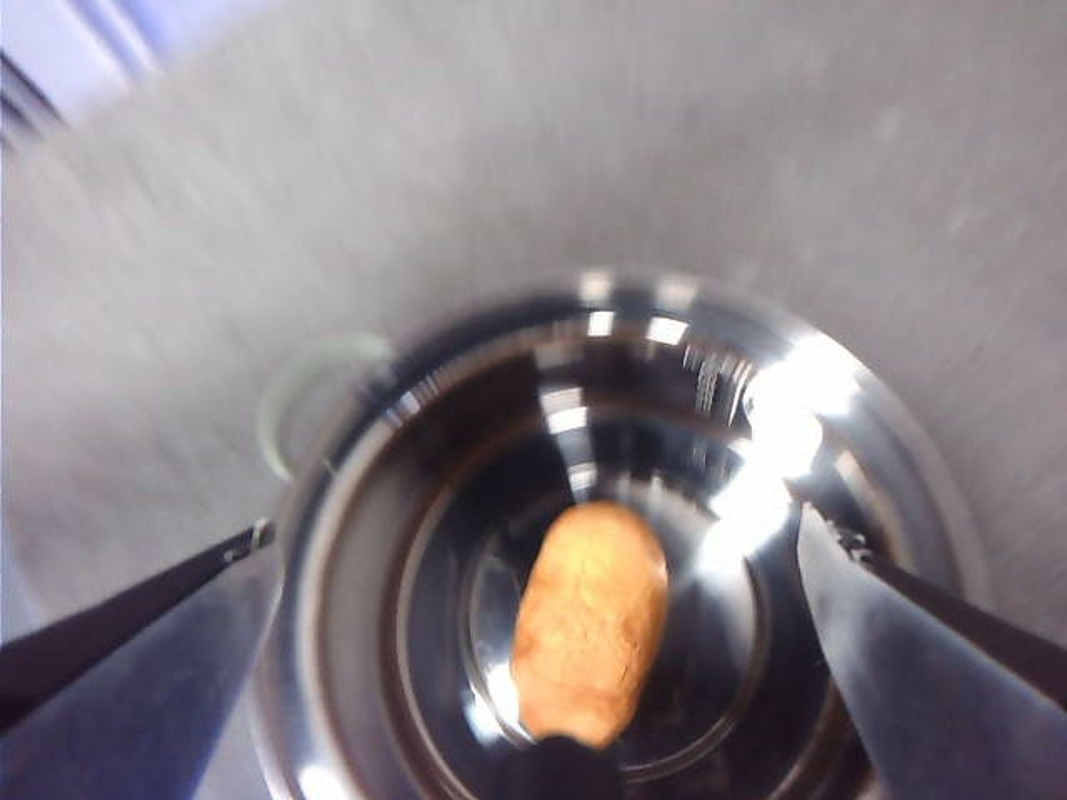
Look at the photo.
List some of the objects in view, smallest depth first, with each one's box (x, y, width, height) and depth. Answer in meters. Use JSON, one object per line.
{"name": "orange potato", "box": [510, 502, 159, 246], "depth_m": 0.274}
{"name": "shiny metal bowl", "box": [257, 275, 728, 525], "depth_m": 0.349}

